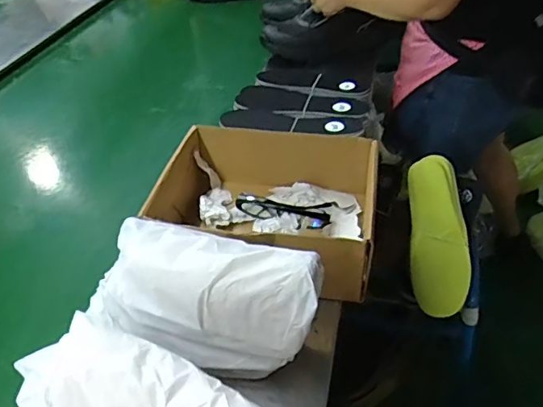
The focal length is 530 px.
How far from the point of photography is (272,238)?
575mm

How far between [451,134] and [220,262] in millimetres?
746

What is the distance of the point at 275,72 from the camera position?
3.619 ft

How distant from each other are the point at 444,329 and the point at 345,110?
51.0 cm

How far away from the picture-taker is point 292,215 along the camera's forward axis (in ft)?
2.328

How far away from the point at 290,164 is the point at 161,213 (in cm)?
22.4

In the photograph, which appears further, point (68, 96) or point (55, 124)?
point (68, 96)

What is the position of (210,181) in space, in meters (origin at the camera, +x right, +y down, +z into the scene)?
(-0.089, -0.032, 0.771)

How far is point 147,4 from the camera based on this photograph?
1.557 metres

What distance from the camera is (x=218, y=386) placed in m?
0.413

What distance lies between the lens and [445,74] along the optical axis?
1017 millimetres

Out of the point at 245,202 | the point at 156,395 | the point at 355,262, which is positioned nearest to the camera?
the point at 156,395

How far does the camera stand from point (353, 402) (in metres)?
1.430

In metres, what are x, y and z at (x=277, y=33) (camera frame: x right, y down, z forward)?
(0.012, -0.354, 1.091)

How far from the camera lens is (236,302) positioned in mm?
480

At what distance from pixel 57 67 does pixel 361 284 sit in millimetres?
934

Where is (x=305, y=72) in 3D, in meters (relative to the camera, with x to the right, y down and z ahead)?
(0.073, -0.281, 1.122)

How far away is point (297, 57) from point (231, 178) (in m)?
0.438

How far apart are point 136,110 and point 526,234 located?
122.9 cm

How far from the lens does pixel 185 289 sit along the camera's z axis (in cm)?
48.1

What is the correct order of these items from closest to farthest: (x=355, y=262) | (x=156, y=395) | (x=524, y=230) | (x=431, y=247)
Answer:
(x=156, y=395) < (x=355, y=262) < (x=431, y=247) < (x=524, y=230)

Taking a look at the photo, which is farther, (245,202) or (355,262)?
(245,202)

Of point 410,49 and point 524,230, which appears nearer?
point 410,49
